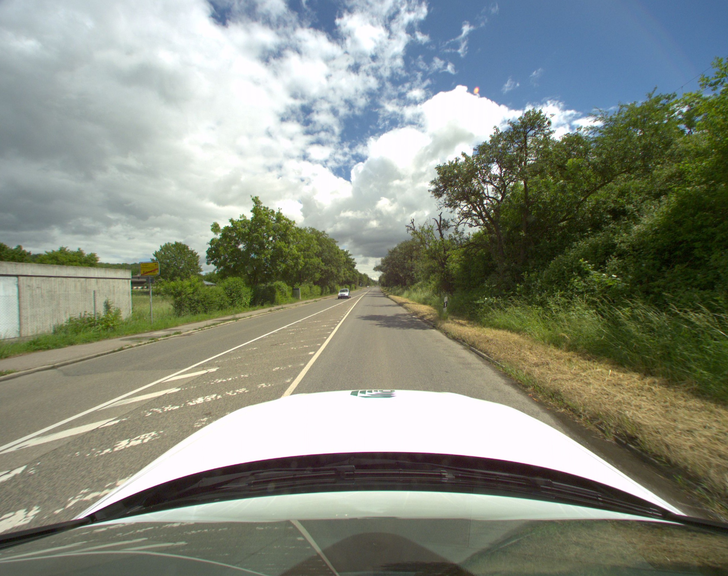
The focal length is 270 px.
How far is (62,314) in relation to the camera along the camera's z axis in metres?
13.0

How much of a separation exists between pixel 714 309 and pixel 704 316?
292 mm

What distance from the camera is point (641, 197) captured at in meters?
10.2

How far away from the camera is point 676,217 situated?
20.1 feet

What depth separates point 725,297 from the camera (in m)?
5.54

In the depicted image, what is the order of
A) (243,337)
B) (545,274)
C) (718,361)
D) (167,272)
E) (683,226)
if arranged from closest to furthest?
(718,361) < (683,226) < (243,337) < (545,274) < (167,272)

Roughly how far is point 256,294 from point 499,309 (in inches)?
820

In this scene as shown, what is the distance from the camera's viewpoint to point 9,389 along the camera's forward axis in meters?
4.89

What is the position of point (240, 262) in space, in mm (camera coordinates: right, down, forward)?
(-11472, -2111, 24315)

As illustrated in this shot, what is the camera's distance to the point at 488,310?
1109 cm

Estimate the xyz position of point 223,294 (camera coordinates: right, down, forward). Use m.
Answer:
(-10.95, 0.61, 20.42)

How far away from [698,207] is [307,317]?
13.8 metres

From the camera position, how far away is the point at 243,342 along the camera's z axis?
8303 mm

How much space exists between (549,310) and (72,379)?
12.1m

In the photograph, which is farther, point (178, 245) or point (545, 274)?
point (178, 245)

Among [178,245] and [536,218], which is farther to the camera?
[178,245]

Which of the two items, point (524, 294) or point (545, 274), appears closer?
point (545, 274)

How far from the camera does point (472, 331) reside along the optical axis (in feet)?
26.3

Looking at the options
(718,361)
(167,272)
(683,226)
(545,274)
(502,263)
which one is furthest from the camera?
(167,272)

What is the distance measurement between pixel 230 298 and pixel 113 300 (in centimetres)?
701

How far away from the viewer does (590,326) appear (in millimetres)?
5670

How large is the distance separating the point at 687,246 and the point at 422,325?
7374 mm

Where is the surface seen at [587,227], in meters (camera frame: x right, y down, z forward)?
(10.68, -2.85, 13.32)
